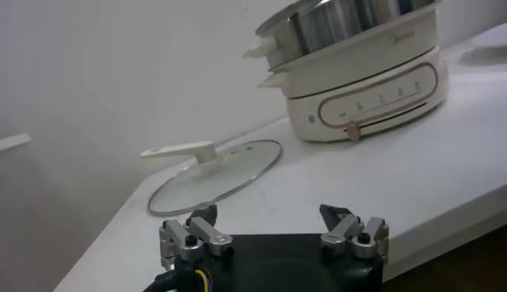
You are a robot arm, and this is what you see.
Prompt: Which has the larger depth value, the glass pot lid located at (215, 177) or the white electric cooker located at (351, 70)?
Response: The glass pot lid is the farther one.

